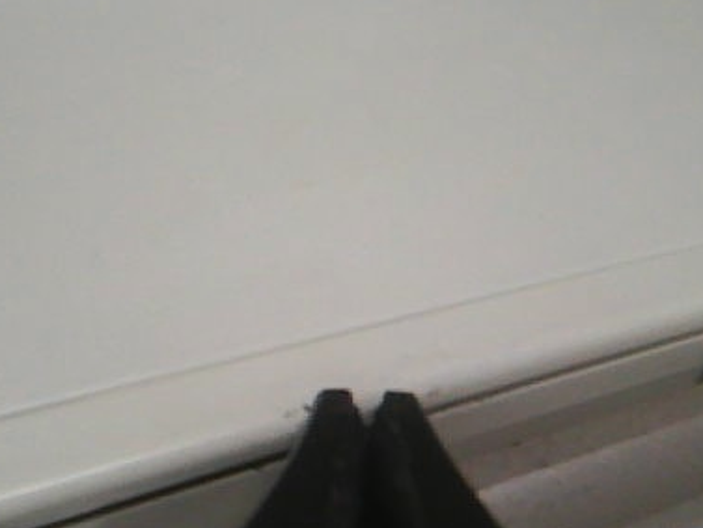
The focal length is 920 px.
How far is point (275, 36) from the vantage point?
0.650ft

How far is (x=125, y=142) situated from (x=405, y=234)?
53mm

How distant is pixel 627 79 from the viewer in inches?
7.86

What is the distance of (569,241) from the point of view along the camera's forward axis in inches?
6.02

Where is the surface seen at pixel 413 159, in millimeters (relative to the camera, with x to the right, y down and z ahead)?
(11, -19, 169)

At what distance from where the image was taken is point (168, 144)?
16.4 cm

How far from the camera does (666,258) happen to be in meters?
0.152

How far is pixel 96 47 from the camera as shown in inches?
7.31

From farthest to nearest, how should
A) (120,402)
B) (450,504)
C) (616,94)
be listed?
(616,94) → (120,402) → (450,504)

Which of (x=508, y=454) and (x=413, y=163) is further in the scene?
(x=413, y=163)

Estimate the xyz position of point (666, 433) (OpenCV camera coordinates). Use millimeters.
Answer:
(46, 25, 137)

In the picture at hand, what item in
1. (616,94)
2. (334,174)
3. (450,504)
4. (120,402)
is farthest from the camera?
(616,94)

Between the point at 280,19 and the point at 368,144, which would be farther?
the point at 280,19

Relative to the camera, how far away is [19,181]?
5.97 inches

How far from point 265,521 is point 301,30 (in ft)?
0.456

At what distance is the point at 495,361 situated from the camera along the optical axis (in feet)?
0.421

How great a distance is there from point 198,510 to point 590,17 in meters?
0.157

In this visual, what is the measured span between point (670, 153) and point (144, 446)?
11.8cm

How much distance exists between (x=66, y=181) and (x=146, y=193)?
13 millimetres

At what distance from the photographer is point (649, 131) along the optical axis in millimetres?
184

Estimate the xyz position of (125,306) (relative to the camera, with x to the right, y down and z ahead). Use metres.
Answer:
(-0.031, 0.006, 0.129)

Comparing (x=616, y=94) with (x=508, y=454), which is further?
(x=616, y=94)

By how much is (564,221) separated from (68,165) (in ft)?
0.279
